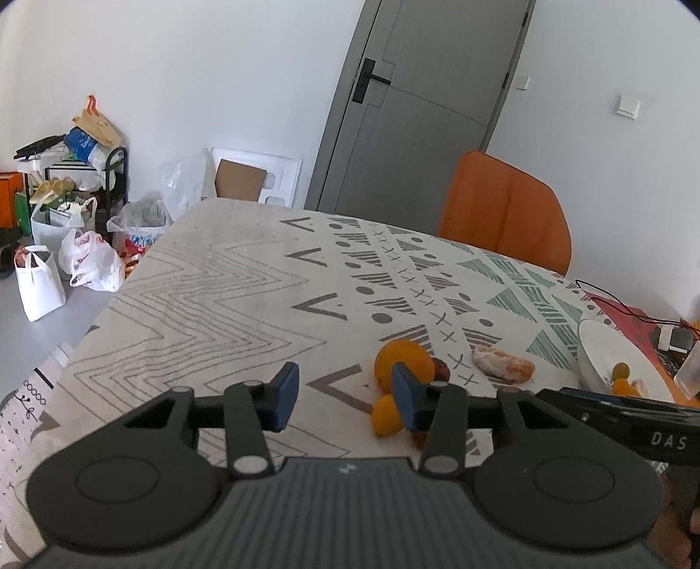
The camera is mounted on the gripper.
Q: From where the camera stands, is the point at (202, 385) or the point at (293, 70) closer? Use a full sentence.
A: In the depth comparison of the point at (202, 385) and the point at (293, 70), the closer one is the point at (202, 385).
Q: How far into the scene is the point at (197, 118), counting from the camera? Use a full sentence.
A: The point at (197, 118) is at a depth of 128.9 centimetres.
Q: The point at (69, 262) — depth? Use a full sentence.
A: The depth of the point at (69, 262) is 96.3 centimetres.
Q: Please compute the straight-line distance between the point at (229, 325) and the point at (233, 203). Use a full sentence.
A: The Euclidean distance from the point at (229, 325) to the point at (233, 203) measures 24.6 centimetres.
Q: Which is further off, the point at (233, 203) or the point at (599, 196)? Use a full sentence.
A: Out of the point at (233, 203) and the point at (599, 196), the one further from the camera is the point at (599, 196).
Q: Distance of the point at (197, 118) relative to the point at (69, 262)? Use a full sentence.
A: Going straight from the point at (69, 262) to the point at (197, 118) covers 89.2 centimetres.
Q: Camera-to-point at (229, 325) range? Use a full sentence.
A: In this image, the depth of the point at (229, 325) is roughly 22.4 centimetres.
